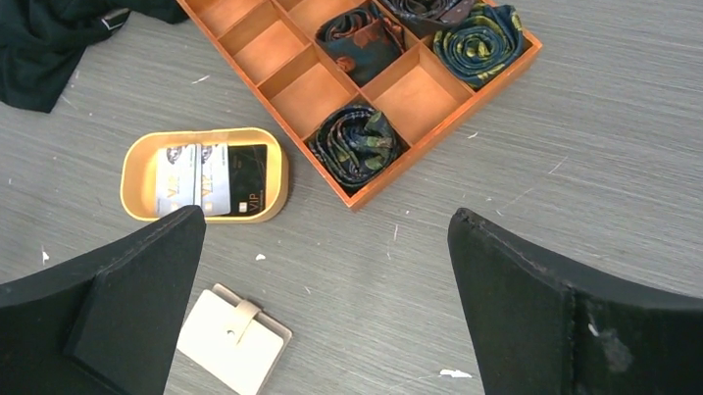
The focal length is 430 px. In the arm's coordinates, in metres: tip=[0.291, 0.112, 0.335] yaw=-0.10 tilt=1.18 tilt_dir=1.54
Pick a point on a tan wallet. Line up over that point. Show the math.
Tan wallet: at (233, 340)
Going straight down, the gripper lands at: (377, 270)
Gap right in the picture: about -0.149 m
Gap up in the picture: about -0.071 m
Picture right, in the arm's axes = (cos(yaw), sin(yaw)) = (cos(-0.10), sin(-0.10)) = (0.995, -0.100)
Picture up, in the arm's axes = (-sin(yaw), cos(yaw)) = (0.100, 0.995)
Move = gap right * picture right + gap up * picture up = -0.149 * (0.995, -0.100) + (-0.071) * (0.100, 0.995) = (-0.155, -0.056) m
Goal = tip + move = (0.291, 0.112) + (-0.155, -0.056) = (0.136, 0.056) m
Length of the move = sqrt((-0.155)^2 + (-0.056)^2) = 0.165 m
Lined up before moving (within 0.02 m)? 0.165 >= 0.02, so no
